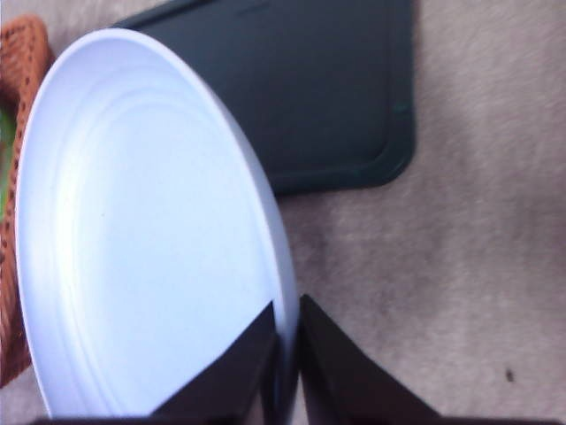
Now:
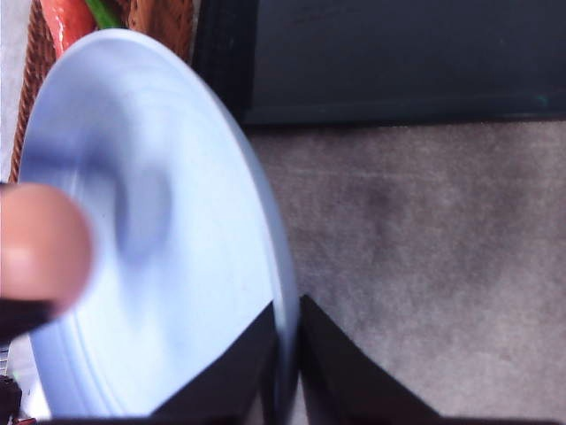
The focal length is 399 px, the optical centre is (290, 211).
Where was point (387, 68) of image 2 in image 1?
hidden
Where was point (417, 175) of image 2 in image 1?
hidden
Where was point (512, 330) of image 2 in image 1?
hidden
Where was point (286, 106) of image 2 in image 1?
hidden
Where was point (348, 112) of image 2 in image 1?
hidden
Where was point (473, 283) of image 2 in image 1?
hidden
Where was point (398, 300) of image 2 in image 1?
hidden
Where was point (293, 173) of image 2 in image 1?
hidden
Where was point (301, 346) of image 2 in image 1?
on the gripper
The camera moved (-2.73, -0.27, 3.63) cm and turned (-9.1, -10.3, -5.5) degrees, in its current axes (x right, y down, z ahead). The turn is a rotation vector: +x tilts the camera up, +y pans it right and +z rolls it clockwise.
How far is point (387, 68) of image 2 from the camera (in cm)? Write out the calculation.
In image 1: hidden, so can't triangulate
Depth ≈ 21.0 cm
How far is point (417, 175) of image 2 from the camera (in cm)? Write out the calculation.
In image 1: hidden, so can't triangulate
Depth ≈ 20.0 cm
